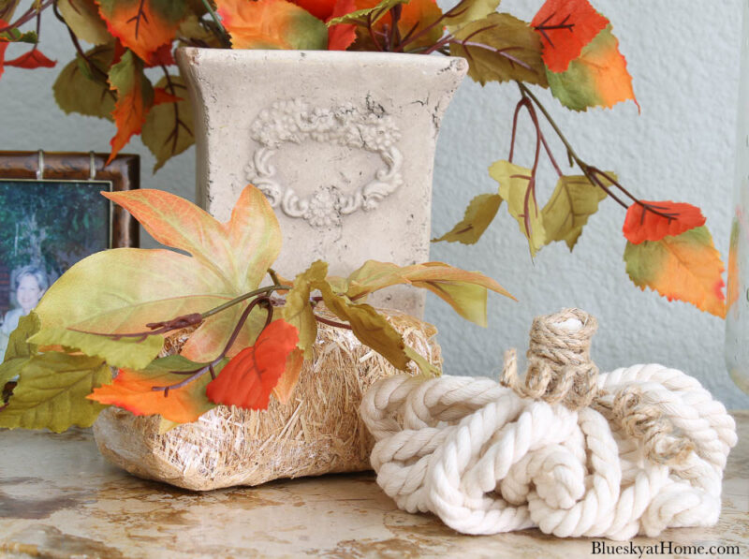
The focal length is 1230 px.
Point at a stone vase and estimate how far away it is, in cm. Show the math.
Position in the image: (326, 149)
Edges: (177, 59), (430, 211)
Size in pixels = √((430 - 177)² + (211 - 59)²) = 295 px
True size ≈ 14.5 cm
Depth = focal length × true size / size in pixels = 1230 × 14.5 / 295 = 60.5 cm
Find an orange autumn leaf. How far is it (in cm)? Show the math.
Position in the image: (154, 400)
Edges: (95, 389), (213, 404)
Size in pixels = √((213 - 95)² + (404 - 389)²) = 119 px
True size ≈ 4.6 cm
Depth = focal length × true size / size in pixels = 1230 × 4.6 / 119 = 47.5 cm
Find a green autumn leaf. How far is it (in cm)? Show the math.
Position in the image: (170, 272)
Edges: (39, 316), (279, 235)
Size in pixels = √((279 - 39)² + (316 - 235)²) = 253 px
True size ≈ 10.5 cm
Depth = focal length × true size / size in pixels = 1230 × 10.5 / 253 = 51.0 cm
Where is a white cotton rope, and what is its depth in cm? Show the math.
Position in the image: (554, 444)
Edges: (372, 433), (731, 447)
Size in pixels = √((731 - 372)² + (447 - 433)²) = 359 px
True size ≈ 14.3 cm
Depth = focal length × true size / size in pixels = 1230 × 14.3 / 359 = 49.0 cm
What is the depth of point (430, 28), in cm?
62.5
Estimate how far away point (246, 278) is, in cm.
52.5
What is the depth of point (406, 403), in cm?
52.1
